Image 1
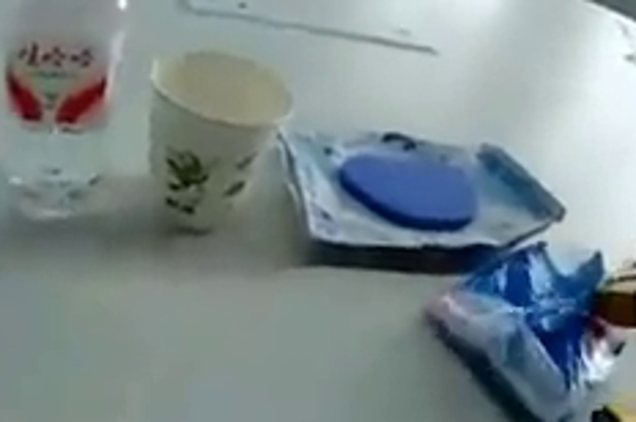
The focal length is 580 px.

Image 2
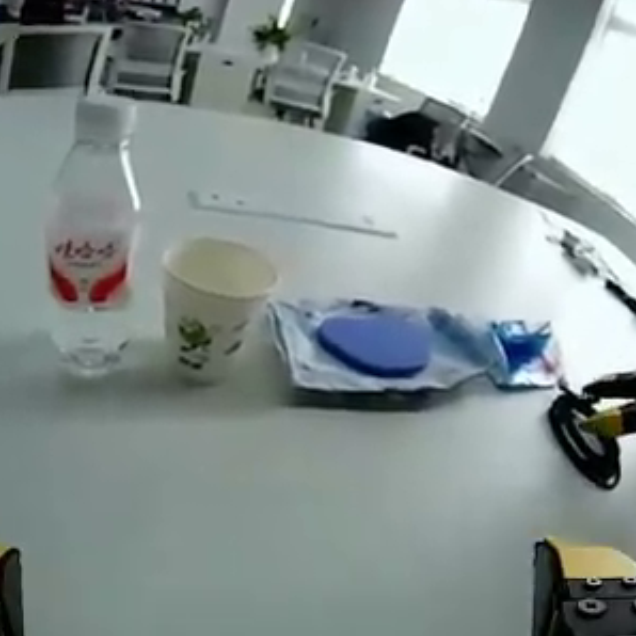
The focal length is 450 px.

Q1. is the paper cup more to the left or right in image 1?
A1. left

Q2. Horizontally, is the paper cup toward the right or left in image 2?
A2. left

